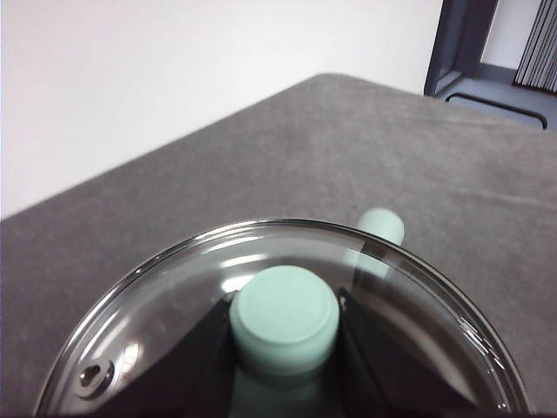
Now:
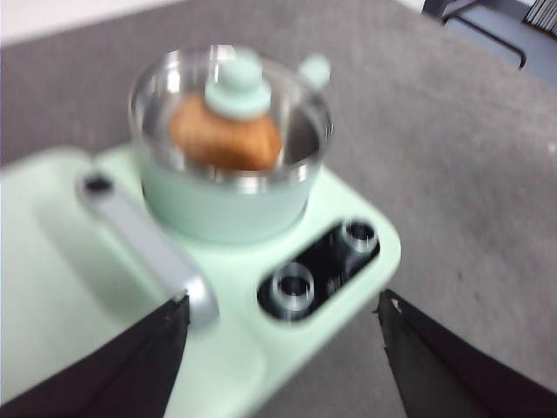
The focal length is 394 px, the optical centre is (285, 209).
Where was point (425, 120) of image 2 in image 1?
[517, 240]
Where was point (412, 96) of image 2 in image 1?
[484, 208]
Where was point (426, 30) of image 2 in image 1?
[460, 119]
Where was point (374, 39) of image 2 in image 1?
[407, 144]
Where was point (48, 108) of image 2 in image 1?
out of view
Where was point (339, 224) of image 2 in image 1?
out of view
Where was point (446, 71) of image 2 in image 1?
[509, 166]
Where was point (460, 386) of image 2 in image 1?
on the gripper
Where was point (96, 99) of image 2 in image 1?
[59, 311]
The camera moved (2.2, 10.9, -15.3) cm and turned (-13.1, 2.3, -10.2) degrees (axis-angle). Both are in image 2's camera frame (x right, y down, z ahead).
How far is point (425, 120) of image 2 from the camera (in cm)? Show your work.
In image 1: (517, 240)
Lens distortion: small
Corrected for the turn = (517, 240) rotated by (13.1, -2.3, 10.2) degrees = (495, 189)
Shift in x = 495 - 425 = 70 px
Pixels from centre = 495 - 285 = 210 px
Depth = (focal length * move right - pixels from centre * move ahead) / shift = (394 * 2.2 - 210 * (-15.3)) / 70 = (866.8 - (-3213)) / 70 = 4079.8 / 70 = 58.3 cm
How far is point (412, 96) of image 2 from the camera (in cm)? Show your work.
In image 1: (484, 208)
Lens distortion: small
Corrected for the turn = (484, 208) rotated by (13.1, -2.3, 10.2) degrees = (473, 152)
Shift in x = 473 - 412 = 61 px
Pixels from centre = 473 - 285 = 188 px
Depth = (focal length * move right - pixels from centre * move ahead) / shift = (394 * 2.2 - 188 * (-15.3)) / 61 = (866.8 - (-2876.4)) / 61 = 3743.2 / 61 = 61.4 cm
